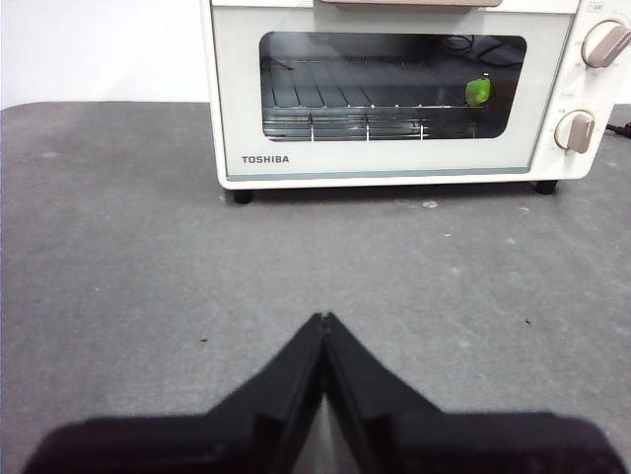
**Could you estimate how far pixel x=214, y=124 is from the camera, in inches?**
14.7 inches

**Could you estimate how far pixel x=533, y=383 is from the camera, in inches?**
10.6 inches

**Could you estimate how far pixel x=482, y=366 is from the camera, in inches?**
10.9 inches

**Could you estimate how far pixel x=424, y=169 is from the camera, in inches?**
16.9 inches

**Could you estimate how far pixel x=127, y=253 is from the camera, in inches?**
14.4 inches

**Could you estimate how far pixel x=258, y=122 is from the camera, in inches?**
14.9 inches

